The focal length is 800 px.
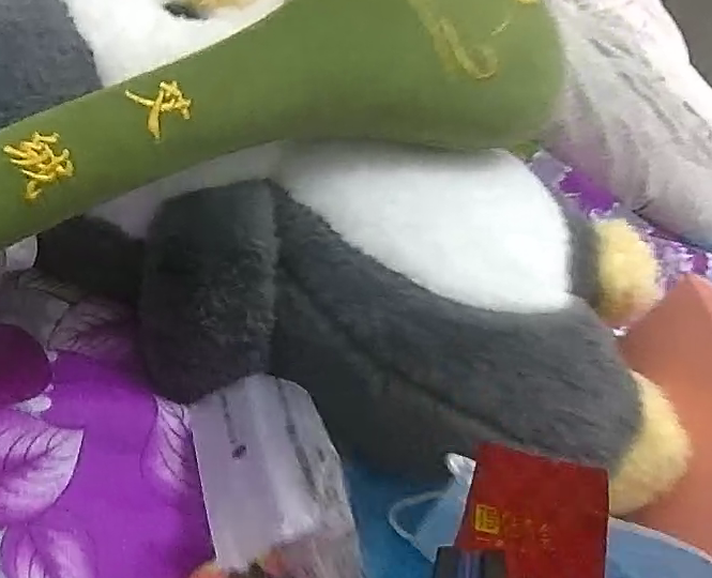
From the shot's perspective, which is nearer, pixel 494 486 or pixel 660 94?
pixel 494 486

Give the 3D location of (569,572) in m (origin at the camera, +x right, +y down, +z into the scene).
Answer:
(0.050, 0.067, 0.178)

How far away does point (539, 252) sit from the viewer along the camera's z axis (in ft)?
0.945

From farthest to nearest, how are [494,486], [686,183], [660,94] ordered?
1. [660,94]
2. [686,183]
3. [494,486]

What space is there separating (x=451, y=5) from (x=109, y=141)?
131 millimetres

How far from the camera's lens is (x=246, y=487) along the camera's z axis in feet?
0.717

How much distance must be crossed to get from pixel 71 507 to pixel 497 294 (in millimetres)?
151

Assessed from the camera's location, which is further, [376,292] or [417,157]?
[417,157]

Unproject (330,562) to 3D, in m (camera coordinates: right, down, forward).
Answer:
(-0.008, 0.074, 0.210)

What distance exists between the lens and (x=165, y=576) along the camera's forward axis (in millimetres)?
226

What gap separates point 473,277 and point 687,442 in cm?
10.9

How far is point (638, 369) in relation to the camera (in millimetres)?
328

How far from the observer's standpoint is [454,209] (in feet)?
0.895

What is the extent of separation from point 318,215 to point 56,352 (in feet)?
0.324

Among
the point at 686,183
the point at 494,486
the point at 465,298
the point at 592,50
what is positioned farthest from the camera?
the point at 686,183

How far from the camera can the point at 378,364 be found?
250 millimetres

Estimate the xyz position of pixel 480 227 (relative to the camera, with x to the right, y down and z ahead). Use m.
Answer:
(0.042, -0.021, 0.274)

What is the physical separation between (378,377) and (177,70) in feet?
0.367

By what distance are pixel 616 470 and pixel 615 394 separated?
28 millimetres

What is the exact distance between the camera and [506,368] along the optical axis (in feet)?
0.826

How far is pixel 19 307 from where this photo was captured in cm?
25.8

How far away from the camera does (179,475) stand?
254mm

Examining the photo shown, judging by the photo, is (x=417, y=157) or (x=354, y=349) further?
(x=417, y=157)
